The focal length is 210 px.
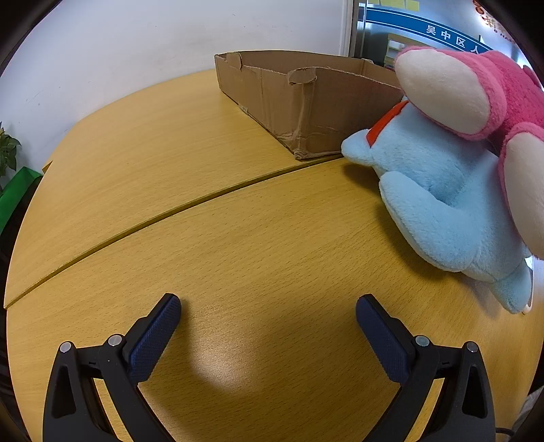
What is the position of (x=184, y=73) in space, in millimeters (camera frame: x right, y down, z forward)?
(-342, -645, 608)

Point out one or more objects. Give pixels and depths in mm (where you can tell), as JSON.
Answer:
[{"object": "wooden table", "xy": [210, 259], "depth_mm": 150}, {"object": "light blue plush", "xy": [438, 198]}, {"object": "pink plush", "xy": [475, 88]}]

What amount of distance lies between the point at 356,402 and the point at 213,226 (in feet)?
0.54

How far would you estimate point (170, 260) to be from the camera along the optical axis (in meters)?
0.15

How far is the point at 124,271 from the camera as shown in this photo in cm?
14.0

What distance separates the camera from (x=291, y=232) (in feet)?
0.54

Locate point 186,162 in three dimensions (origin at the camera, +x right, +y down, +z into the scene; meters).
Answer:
(-0.092, -0.079, 0.210)

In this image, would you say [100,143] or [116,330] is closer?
[116,330]

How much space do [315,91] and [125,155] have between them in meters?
0.26

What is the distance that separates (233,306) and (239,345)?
2.7cm

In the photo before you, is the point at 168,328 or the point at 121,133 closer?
the point at 168,328

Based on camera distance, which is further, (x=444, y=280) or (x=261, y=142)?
(x=261, y=142)

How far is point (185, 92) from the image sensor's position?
1.311ft

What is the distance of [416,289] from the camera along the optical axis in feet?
0.43

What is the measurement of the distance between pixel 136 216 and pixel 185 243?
2.43 inches

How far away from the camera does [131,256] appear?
147mm

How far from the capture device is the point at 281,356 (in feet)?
0.35

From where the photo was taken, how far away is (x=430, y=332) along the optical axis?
0.11 meters
